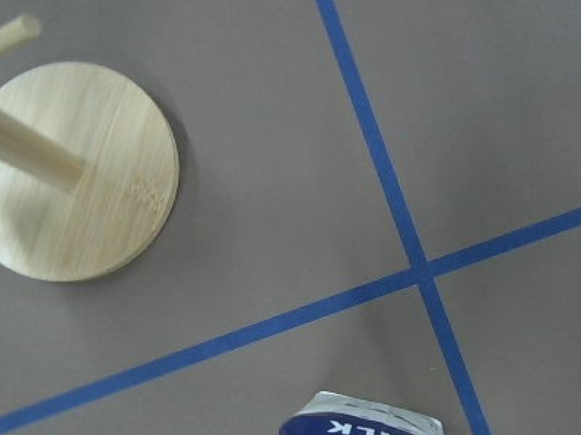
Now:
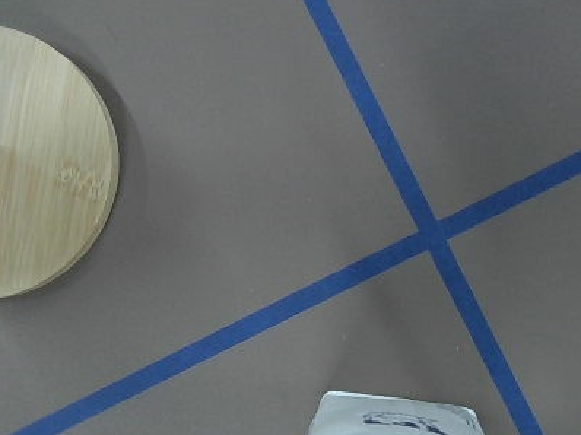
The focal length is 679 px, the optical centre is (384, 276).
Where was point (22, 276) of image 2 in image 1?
[87, 265]
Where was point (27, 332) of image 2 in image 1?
[82, 311]
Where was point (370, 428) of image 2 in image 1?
[348, 407]
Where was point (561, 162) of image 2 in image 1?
[534, 226]
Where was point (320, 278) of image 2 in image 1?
[326, 296]
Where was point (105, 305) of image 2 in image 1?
[149, 298]
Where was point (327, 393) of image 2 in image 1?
[320, 392]
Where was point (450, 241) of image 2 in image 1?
[436, 279]
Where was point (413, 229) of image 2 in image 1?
[407, 266]
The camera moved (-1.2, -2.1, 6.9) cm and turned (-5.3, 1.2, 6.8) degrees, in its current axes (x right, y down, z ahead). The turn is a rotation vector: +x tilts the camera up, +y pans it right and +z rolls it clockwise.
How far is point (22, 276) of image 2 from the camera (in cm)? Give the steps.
Same point in image 1: (87, 265)
Lens distortion: small
With the camera's turn undone = (87, 265) rotated by (5.3, -1.2, -6.8) degrees = (66, 238)
Shift in x = 66 - 22 = 44 px
Pixels from centre = 66 - 384 = -318 px
Depth = (focal length * move right - pixels from centre * move ahead) / shift = (679 * (-1.2) - (-318) * 6.9) / 44 = (-814.8 - (-2194.2)) / 44 = 1379.4 / 44 = 31.4 cm
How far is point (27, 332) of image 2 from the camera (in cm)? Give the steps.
Same point in image 1: (82, 311)
Lens distortion: small
With the camera's turn undone = (82, 311) rotated by (5.3, -1.2, -6.8) degrees = (68, 285)
Shift in y = 285 - 332 = -47 px
Pixels from centre = 285 - 276 = 9 px
Depth = (focal length * move down - pixels from centre * move ahead) / shift = (679 * (-2.1) - 9 * 6.9) / (-47) = (-1425.9 - 62.1) / (-47) = -1488 / (-47) = 31.7 cm
